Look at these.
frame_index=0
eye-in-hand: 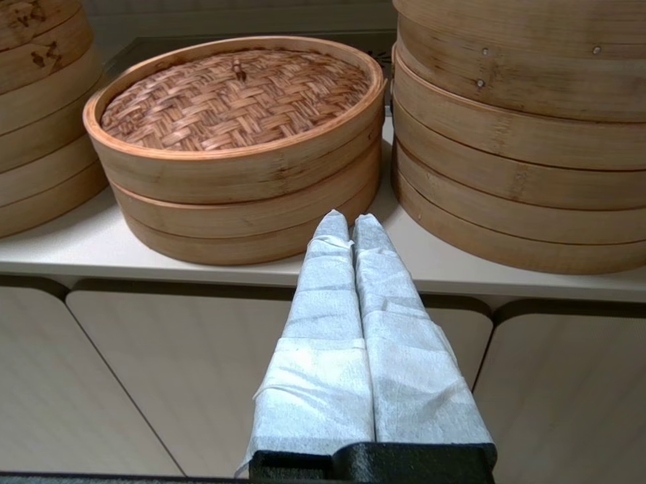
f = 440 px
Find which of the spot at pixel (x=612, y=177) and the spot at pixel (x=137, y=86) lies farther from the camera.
the spot at pixel (x=137, y=86)

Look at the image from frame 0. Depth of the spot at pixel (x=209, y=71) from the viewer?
425 mm

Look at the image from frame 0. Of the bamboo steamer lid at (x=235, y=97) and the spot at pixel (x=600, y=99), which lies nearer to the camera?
the spot at pixel (x=600, y=99)

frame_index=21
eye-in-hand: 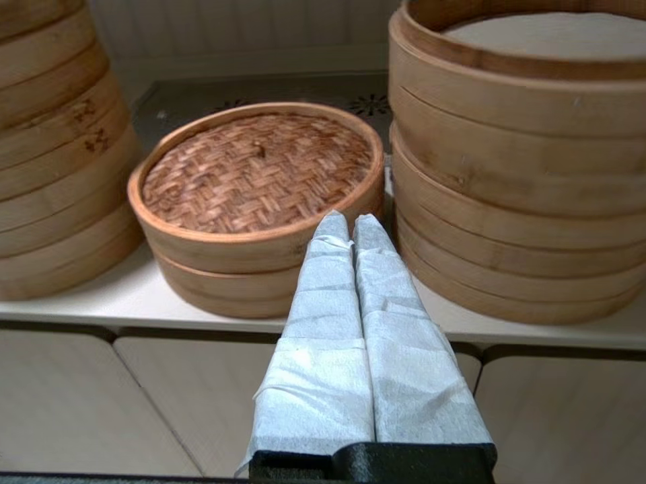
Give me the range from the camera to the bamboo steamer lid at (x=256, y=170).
457 mm

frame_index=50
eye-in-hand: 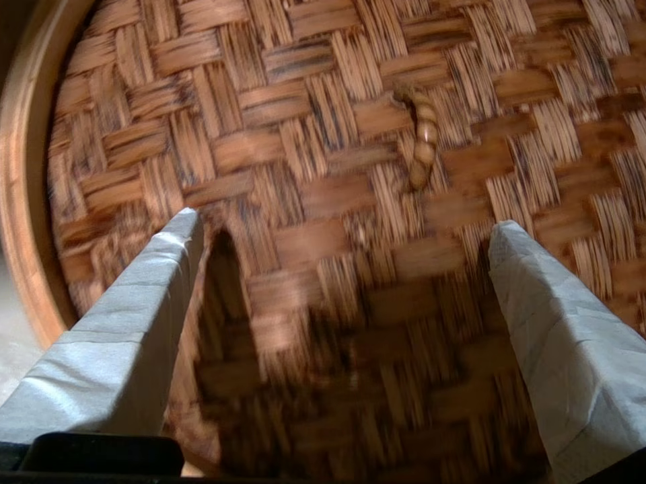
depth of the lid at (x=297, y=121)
156 mm

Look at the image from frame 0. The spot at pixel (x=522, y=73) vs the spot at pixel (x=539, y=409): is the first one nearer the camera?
yep

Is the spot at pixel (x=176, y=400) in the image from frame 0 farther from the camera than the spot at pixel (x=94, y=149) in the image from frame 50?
yep

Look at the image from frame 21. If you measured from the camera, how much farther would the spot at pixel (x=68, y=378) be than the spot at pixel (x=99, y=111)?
151 mm

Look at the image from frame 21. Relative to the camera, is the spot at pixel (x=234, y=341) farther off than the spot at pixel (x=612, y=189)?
yep

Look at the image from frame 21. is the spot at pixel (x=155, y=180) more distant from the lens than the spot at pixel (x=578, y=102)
yep

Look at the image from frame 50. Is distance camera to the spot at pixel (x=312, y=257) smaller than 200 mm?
yep

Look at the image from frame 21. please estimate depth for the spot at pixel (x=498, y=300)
410 mm

